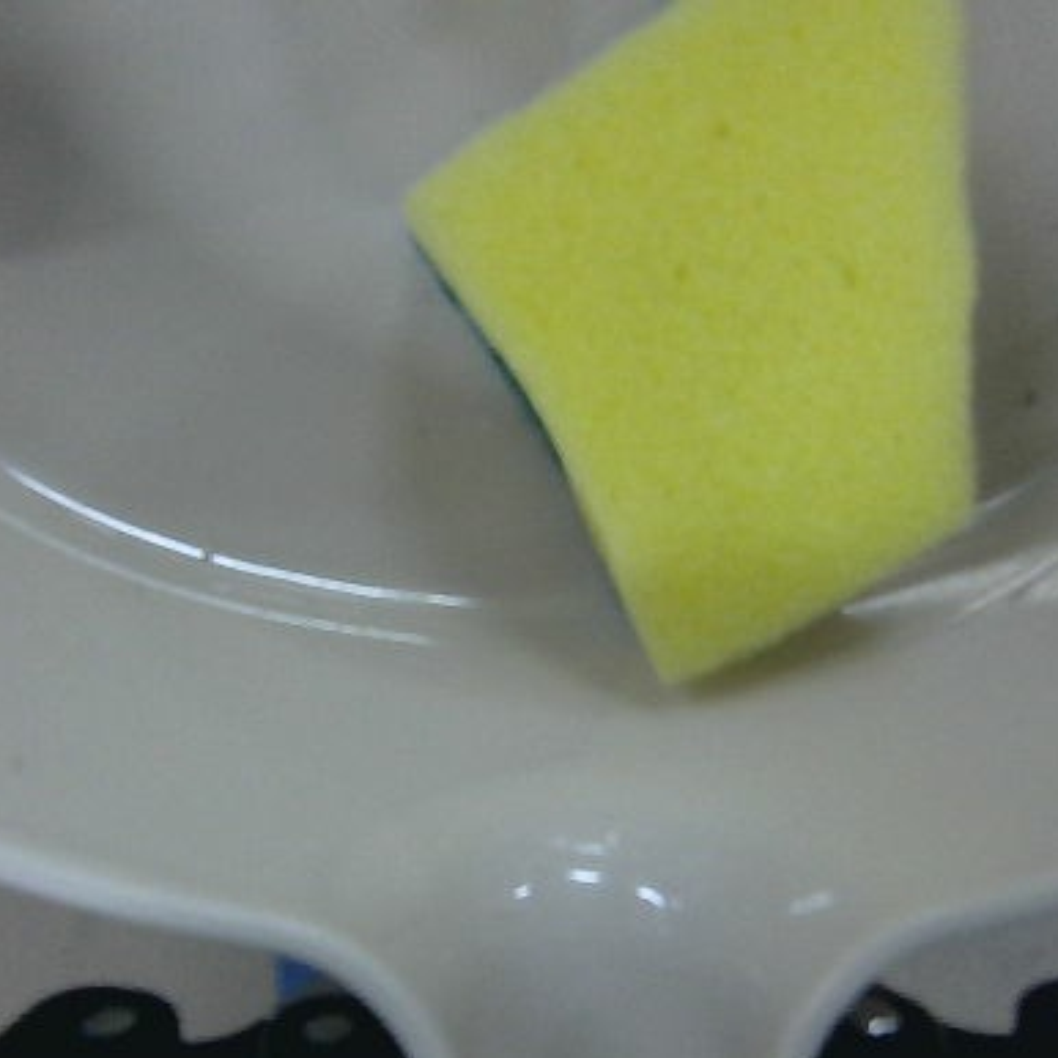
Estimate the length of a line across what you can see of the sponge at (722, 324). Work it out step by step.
Physical span ≈ 5.2 cm
Edge pixels: (542, 424), (966, 189)
Apparent span = √((966 - 542)² + (424 - 189)²) = 485 px
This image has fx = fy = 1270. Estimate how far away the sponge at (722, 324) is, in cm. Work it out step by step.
Depth = focal length · physical span / apparent span = 1270 · 5.2 / 485 = 13.6 cm
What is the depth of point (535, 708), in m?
0.16
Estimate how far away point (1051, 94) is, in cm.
15.9
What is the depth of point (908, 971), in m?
0.18
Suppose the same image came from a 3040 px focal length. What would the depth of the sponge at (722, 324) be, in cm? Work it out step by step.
Depth = focal length · physical span / apparent span = 3040 · 5.2 / 485 = 32.6 cm
